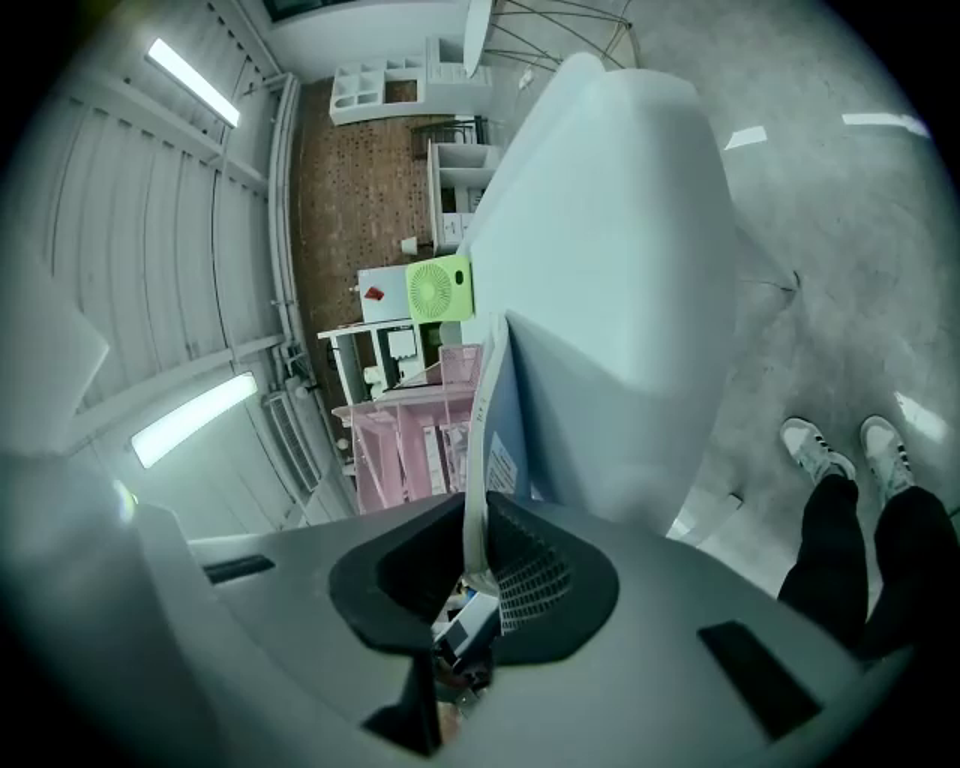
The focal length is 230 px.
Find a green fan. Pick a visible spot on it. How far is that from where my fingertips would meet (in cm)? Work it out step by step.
Where the fingertips would meet: at (463, 490), depth ≈ 10.7 cm
Green fan: at (438, 290), depth ≈ 44.4 cm
Forward = object depth - fingertip depth = 44.4 - 10.7 = 33.7 cm
Right of the fingertips ≈ -7.3 cm
Down from the fingertips ≈ -24.7 cm
Total distance = √(forward² + right² + down²) = √(33.7² + (-7.3)² + (-24.7)²) = 42.4 cm
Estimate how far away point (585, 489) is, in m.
0.137
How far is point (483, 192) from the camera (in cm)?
222.4
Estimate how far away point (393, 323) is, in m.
2.076
